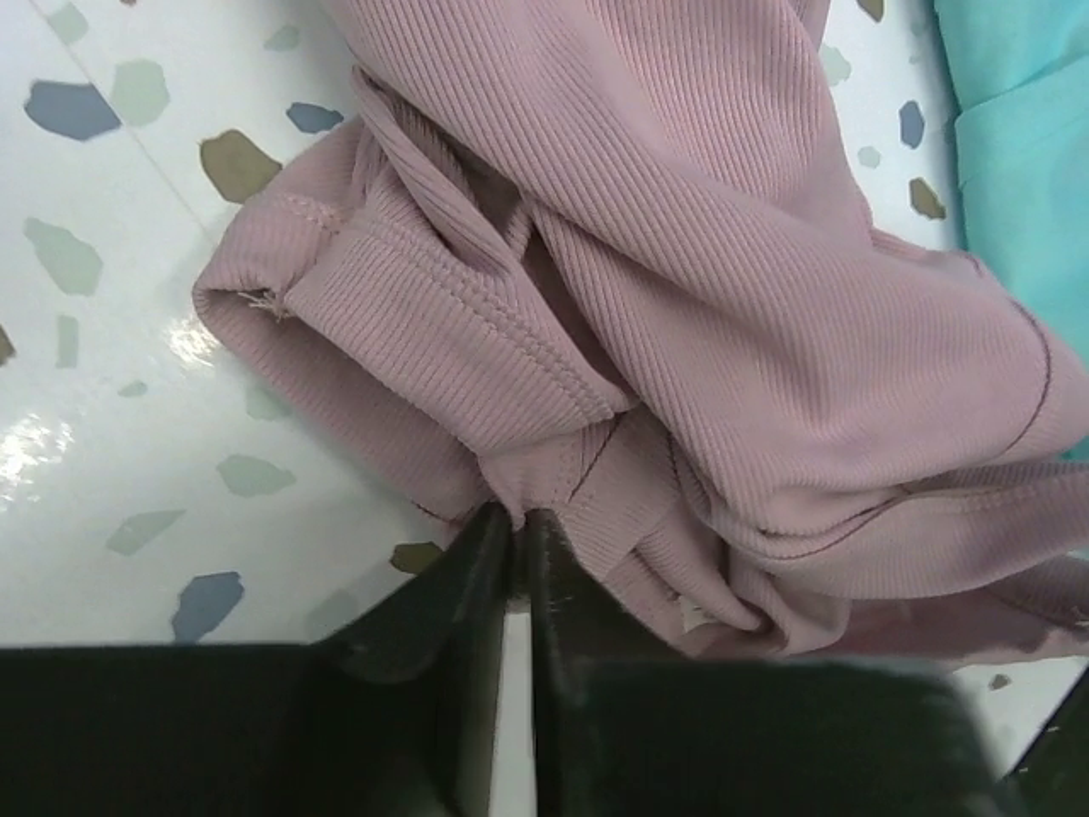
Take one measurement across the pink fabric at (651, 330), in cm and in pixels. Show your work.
Physical size: about 18.3 cm
Opposite edges: (213, 330), (1047, 330)
Size in pixels = 1047 - 213 = 834 px
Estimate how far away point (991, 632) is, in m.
0.173
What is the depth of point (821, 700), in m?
0.032
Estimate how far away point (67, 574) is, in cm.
13.4
